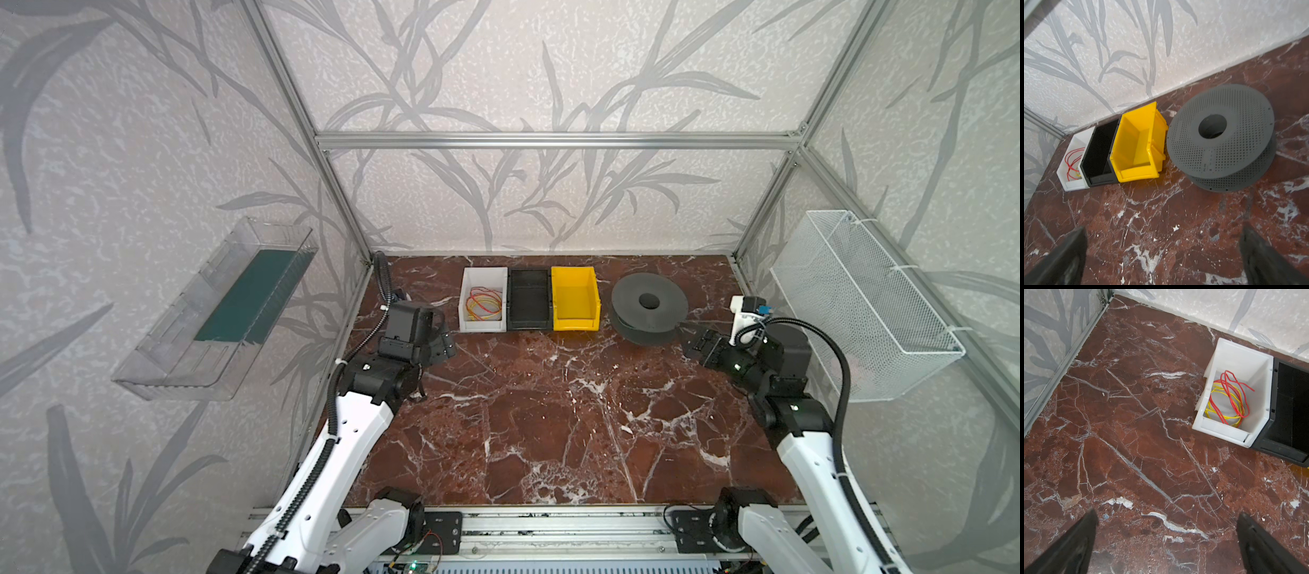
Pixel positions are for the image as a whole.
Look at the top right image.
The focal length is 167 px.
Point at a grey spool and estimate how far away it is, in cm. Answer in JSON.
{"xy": [1238, 153], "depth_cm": 26.9}
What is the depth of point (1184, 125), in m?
0.37
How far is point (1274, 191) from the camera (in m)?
0.27
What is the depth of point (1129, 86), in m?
0.63
